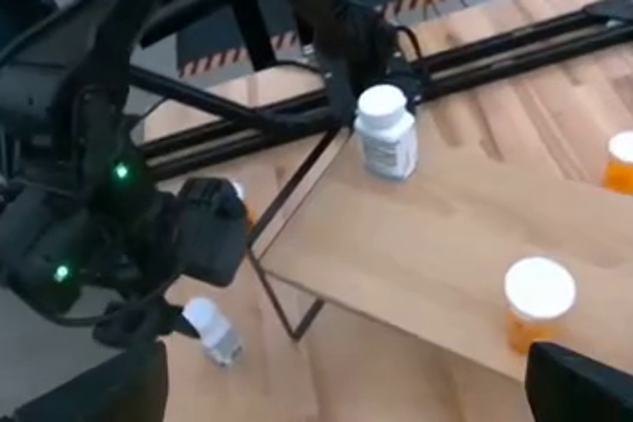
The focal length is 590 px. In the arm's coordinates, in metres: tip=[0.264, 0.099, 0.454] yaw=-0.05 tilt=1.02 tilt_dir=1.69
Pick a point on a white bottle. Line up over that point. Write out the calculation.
White bottle: pixel (385, 121)
Spot straight below the gripper: below the image
Error right in the image ≈ -0.002 m
Error up in the image ≈ 0.349 m
Image right, in the arm's axes = (cos(yaw), sin(yaw)) = (cos(-0.05), sin(-0.05)) = (0.999, -0.050)
Image up, in the arm's axes = (-sin(yaw), cos(yaw)) = (0.050, 0.999)
Move = error right × image right + error up × image up = -0.002 × (0.999, -0.050) + 0.349 × (0.050, 0.999) = (0.015, 0.349) m
Goal = tip + move = (0.264, 0.099) + (0.015, 0.349) = (0.279, 0.448) m
Distance to move = √(0.015² + 0.349²) = 0.349 m
Already lined up (within 0.02 m)? 0.349 ≥ 0.02, so no
